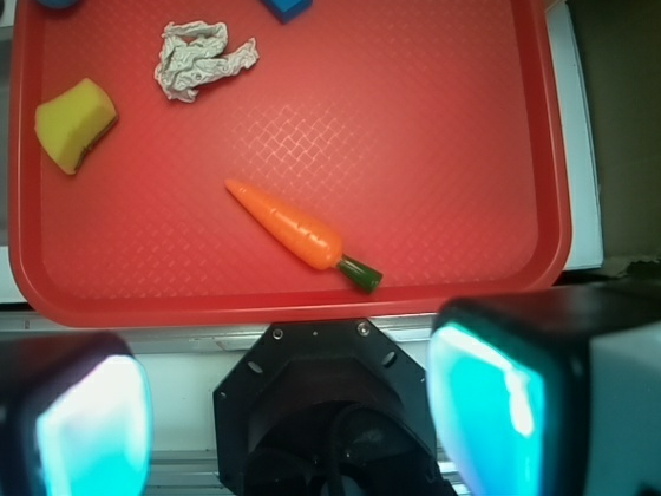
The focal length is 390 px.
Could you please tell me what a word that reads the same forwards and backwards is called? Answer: It is called a palindrome.
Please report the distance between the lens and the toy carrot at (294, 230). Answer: 27.4 centimetres.
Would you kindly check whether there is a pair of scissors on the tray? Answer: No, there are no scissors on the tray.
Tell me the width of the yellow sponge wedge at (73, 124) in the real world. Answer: 5.8 centimetres.
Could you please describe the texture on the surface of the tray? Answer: The tray's surface has a fine, raised crisscross pattern of small diamonds.
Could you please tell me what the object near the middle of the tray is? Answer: It is an orange toy carrot with a green top.
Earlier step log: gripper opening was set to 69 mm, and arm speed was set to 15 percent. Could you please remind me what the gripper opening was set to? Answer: 69 mm
